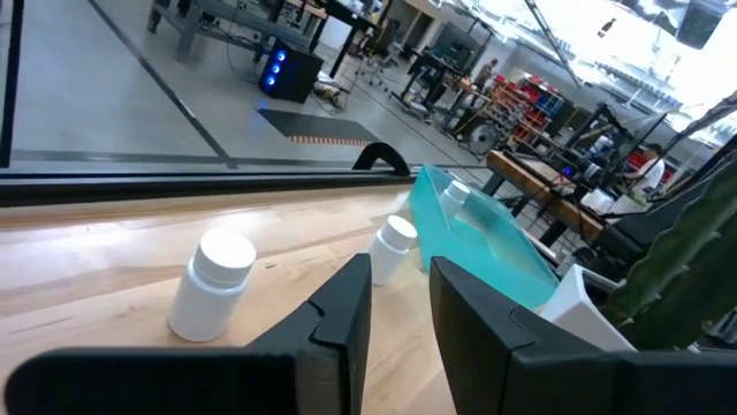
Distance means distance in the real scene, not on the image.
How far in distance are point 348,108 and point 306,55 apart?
119.6 centimetres

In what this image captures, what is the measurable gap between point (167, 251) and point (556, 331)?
315 millimetres

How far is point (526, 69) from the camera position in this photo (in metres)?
5.343

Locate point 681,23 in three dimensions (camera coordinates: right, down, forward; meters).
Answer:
(3.492, -2.103, 4.157)

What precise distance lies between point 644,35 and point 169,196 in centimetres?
580.7

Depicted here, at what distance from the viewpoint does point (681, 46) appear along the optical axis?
13.967 ft

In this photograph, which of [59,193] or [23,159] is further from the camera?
[23,159]

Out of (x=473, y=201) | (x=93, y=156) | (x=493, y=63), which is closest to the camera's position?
(x=473, y=201)

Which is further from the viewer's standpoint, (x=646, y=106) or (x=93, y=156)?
(x=646, y=106)

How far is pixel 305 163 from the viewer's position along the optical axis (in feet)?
9.234

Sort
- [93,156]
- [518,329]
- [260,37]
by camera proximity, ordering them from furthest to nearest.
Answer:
[260,37] > [93,156] > [518,329]

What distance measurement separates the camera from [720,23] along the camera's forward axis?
3993mm

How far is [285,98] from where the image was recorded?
377.6 centimetres

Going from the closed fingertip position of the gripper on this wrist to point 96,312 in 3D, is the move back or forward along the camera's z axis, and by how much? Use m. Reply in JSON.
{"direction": "forward", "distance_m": 0.126}

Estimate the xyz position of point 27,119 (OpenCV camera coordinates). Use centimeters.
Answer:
(-153.9, -40.9, 165.3)

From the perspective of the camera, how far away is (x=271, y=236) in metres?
0.393

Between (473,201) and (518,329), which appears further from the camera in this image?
(473,201)

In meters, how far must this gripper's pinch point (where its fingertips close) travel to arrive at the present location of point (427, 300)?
0.354

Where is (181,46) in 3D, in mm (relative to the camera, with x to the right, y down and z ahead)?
(-1620, -1401, 3162)

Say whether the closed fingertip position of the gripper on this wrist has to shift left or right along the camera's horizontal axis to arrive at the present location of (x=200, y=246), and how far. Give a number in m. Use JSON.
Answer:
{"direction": "left", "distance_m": 0.114}

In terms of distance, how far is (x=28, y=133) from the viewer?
5.218ft

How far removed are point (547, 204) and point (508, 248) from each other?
1.258 metres

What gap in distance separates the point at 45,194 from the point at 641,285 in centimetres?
47.1

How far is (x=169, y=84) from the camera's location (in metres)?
2.701

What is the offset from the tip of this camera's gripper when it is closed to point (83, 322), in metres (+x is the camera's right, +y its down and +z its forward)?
(-0.187, 0.050, 0.118)

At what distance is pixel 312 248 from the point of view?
0.413 metres

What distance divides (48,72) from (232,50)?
7.474ft
